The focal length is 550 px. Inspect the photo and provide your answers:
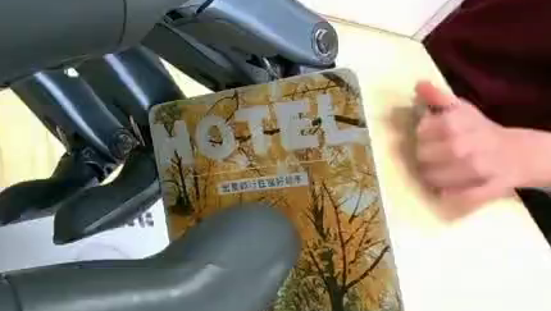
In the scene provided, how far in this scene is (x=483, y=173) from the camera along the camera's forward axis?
37.1 centimetres

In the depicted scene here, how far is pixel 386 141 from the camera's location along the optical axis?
39.1 cm

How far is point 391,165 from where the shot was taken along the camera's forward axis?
0.375 m

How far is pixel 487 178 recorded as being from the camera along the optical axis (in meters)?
0.375

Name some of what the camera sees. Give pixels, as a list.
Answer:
- card (305, 265)
